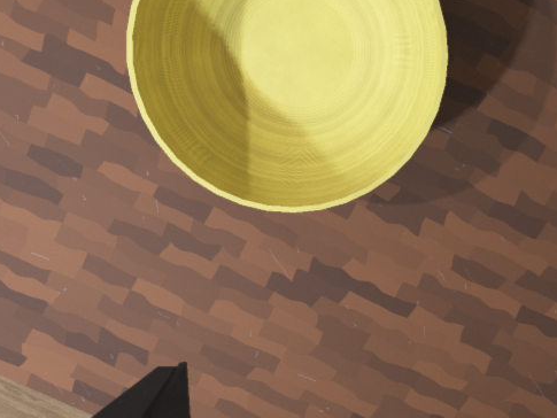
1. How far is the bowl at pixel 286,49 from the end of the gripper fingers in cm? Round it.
30 cm
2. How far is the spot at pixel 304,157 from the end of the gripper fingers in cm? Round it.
28 cm
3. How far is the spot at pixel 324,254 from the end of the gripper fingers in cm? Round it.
32 cm
